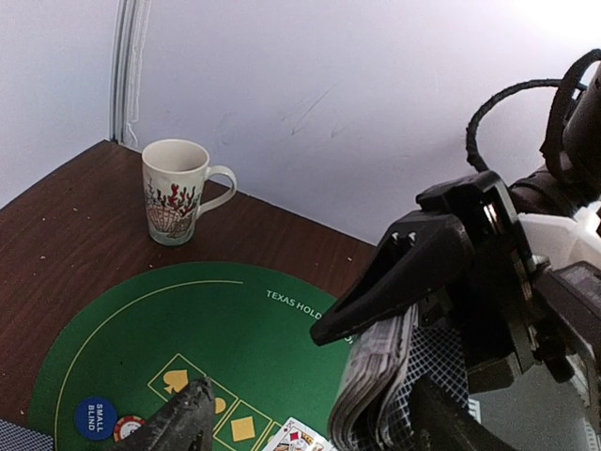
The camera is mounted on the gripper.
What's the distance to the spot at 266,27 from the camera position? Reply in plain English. Seen from the camera, the spot at 266,27 lies at a depth of 47.3 centimeters.
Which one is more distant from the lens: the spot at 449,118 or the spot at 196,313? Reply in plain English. Of the spot at 449,118 and the spot at 196,313, the one farther from the camera is the spot at 449,118.
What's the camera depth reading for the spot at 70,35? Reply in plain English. The distance between the lens and the spot at 70,35 is 37.1 centimeters.
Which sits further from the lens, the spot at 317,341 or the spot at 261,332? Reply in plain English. Between the spot at 261,332 and the spot at 317,341, the greater distance from the camera belongs to the spot at 261,332.
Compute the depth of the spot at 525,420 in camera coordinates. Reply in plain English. From the lens, the spot at 525,420 is about 38.7 centimeters away.
